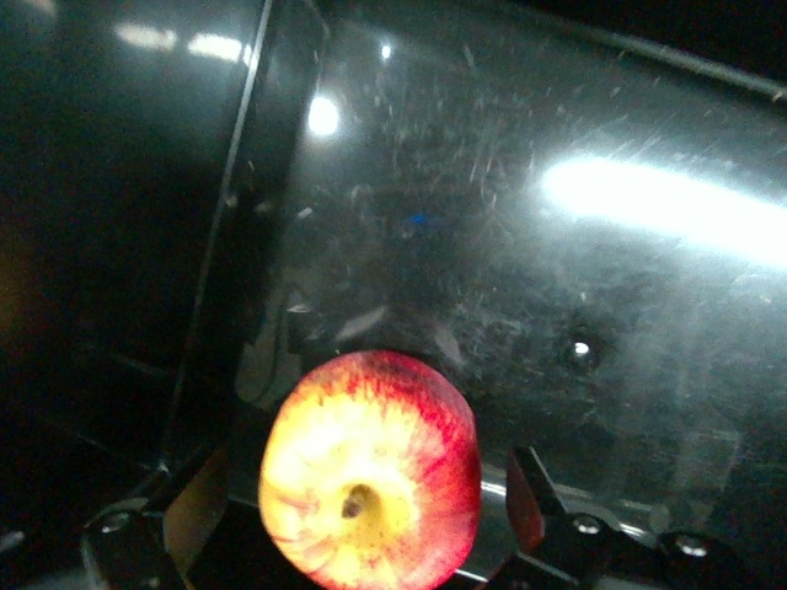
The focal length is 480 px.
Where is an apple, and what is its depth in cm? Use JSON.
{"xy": [370, 473], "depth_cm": 12.9}
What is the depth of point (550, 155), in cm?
17.1
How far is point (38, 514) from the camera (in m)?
0.141
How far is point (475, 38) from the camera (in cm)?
16.6
